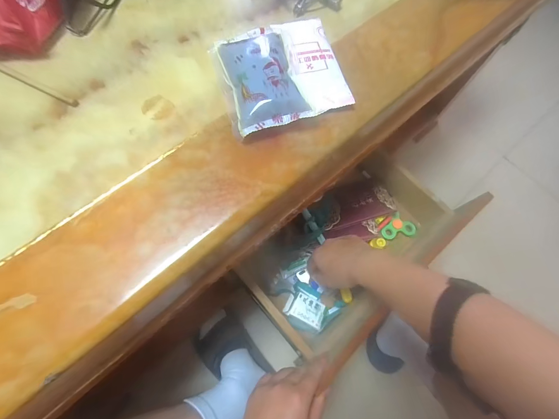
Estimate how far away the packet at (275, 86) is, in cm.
28.0
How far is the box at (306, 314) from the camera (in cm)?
48.3
